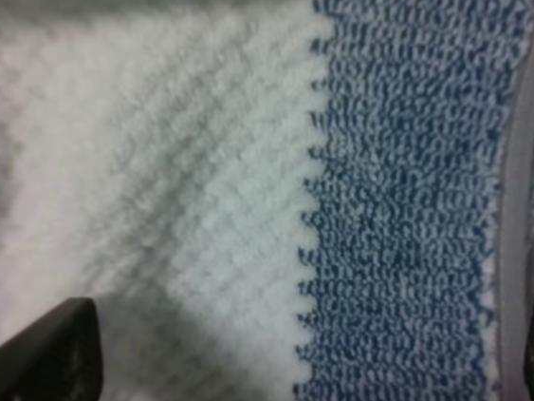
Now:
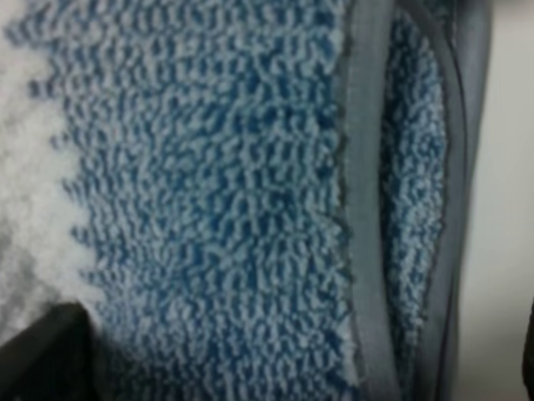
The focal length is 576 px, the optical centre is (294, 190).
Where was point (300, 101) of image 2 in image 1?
[487, 83]
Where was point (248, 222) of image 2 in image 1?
[436, 159]
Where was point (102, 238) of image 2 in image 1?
[332, 157]
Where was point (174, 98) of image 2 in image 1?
[407, 70]
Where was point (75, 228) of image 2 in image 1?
[314, 148]
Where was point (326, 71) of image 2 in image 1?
[509, 67]
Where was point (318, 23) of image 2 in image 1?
[512, 35]
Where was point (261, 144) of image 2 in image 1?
[457, 108]
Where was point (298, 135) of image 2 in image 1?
[481, 105]
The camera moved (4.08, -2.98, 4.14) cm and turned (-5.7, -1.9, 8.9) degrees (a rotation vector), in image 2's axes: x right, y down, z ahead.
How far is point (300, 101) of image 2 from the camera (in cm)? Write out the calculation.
In image 1: (487, 83)
Lens distortion: small
Without the rotation = (487, 83) rotated by (5.7, 1.9, -8.9) degrees = (490, -11)
Shift in x = 490 - 300 = 190 px
Pixels from centre = 490 - 294 = 196 px
Depth = (focal length · move right - pixels from centre · move ahead) / shift = (576 · 4.08 - 196 · 4.14) / 190 = (2350.08 - 811.44) / 190 = 1538.64 / 190 = 8.1 cm
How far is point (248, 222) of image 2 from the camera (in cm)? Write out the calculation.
In image 1: (436, 159)
Lens distortion: small
Without the rotation = (436, 159) rotated by (5.7, 1.9, -8.9) degrees = (447, 77)
Shift in x = 447 - 248 = 199 px
Pixels from centre = 447 - 294 = 153 px
Depth = (focal length · move right - pixels from centre · move ahead) / shift = (576 · 4.08 - 153 · 4.14) / 199 = (2350.08 - 633.42) / 199 = 1716.66 / 199 = 8.6 cm
